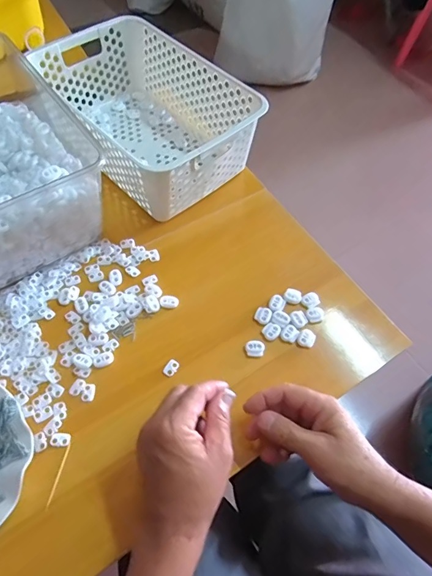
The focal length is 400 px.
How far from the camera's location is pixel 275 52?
146.4 centimetres

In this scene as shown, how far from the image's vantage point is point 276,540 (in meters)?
0.466

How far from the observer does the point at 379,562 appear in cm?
42.4

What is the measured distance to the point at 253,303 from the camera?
51.9 centimetres

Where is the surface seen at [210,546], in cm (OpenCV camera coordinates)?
(-0.6, 29.0, 44.3)

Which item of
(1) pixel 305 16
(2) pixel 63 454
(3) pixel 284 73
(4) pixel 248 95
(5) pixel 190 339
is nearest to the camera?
(2) pixel 63 454

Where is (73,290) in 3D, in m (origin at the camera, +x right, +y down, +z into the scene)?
(-0.176, 0.003, 0.490)

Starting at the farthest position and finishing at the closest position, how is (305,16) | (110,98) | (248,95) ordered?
1. (305,16)
2. (110,98)
3. (248,95)

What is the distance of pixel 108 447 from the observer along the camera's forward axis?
40.4cm

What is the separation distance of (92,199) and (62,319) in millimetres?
146

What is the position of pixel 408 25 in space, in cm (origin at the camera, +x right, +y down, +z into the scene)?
(78.0, -106.3, 160.5)

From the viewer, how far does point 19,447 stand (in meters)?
0.378

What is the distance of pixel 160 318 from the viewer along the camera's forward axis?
0.481 metres

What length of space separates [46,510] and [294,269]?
0.396 m

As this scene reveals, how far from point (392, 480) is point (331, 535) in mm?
154

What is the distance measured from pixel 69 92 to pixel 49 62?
0.053 meters

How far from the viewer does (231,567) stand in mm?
434

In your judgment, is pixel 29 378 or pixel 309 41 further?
pixel 309 41

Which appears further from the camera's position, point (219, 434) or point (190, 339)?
point (190, 339)

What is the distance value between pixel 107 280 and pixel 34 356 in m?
0.122

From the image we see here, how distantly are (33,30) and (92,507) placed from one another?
782 millimetres

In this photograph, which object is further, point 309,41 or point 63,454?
point 309,41

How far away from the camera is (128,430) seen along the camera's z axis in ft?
1.363
